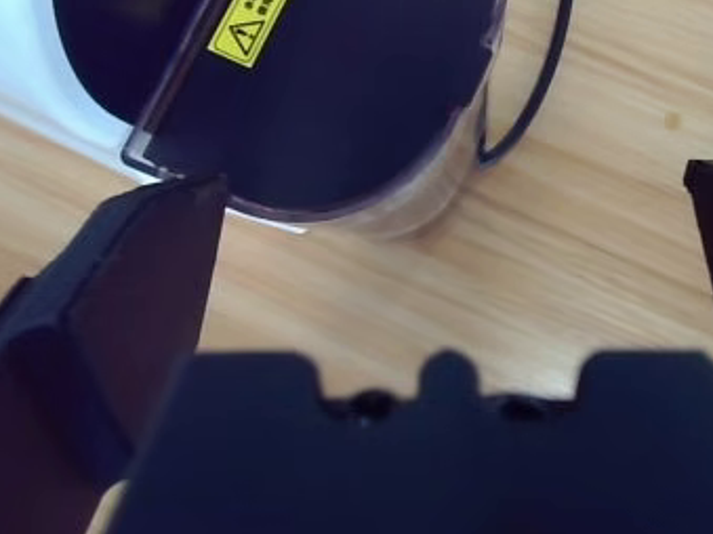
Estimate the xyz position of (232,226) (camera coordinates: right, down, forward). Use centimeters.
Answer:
(-6.2, -2.1, 32.9)

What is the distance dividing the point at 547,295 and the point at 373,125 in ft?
0.596

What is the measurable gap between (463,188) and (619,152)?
79 mm

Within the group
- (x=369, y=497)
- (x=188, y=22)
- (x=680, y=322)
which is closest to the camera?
(x=369, y=497)

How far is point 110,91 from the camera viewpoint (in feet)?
0.481

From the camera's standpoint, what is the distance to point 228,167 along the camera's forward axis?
5.97 inches

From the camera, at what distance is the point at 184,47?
0.155 metres

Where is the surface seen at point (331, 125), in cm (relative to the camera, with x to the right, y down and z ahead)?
(-0.6, -3.3, 14.7)

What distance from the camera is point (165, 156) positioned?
0.507 ft

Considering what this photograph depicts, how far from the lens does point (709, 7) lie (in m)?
0.283

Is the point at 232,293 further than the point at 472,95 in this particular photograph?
Yes

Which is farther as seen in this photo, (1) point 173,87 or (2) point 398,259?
(2) point 398,259

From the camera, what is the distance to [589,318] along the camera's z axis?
0.958 ft

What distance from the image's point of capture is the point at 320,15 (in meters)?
0.148

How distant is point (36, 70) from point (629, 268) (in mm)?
255

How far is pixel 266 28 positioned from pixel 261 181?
0.123 feet

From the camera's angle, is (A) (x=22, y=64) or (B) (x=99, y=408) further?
(A) (x=22, y=64)

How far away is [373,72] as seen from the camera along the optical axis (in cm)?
14.5

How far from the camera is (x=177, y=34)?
155 mm

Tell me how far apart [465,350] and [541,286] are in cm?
4.8

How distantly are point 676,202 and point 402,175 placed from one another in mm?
202

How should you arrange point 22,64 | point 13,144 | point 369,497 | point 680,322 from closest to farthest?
point 369,497, point 22,64, point 680,322, point 13,144

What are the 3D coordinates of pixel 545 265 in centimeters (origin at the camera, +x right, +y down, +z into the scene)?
(9.2, 0.0, 29.7)
